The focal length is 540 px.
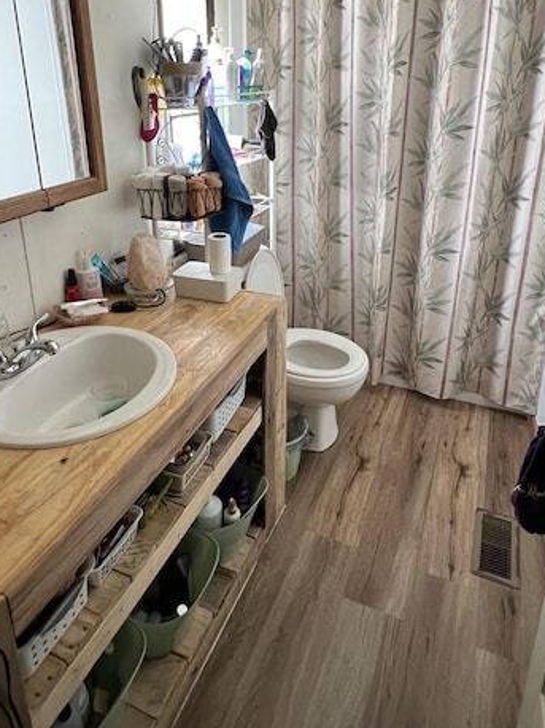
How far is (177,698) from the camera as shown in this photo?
1500mm

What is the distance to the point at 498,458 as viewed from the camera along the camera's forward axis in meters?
2.32

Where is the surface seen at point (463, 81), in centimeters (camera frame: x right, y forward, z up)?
(75, 196, 112)

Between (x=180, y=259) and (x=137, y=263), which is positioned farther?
(x=180, y=259)

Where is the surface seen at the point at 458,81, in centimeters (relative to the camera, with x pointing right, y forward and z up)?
(73, 196, 112)

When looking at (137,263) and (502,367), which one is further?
(502,367)

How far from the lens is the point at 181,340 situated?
1.43 meters

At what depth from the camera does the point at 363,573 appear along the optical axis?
6.17ft

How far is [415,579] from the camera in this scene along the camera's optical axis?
6.11 feet

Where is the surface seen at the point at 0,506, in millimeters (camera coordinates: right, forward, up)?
(-449, 951, -218)

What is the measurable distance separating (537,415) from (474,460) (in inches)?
14.9

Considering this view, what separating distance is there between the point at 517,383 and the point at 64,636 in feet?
6.66

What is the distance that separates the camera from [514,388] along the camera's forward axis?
2.47 m

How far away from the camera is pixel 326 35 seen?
2.08 m

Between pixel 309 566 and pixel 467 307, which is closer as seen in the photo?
pixel 309 566

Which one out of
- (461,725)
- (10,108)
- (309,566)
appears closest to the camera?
(10,108)

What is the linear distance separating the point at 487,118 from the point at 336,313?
1114mm

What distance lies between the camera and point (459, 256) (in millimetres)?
2287

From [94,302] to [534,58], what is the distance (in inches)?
70.4

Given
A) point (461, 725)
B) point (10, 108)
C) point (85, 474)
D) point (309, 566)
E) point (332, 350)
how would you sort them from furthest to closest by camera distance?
point (332, 350) → point (309, 566) → point (461, 725) → point (10, 108) → point (85, 474)

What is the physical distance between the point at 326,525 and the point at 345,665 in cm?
45

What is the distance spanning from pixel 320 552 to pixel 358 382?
1.95 feet

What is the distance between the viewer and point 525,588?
1849 mm
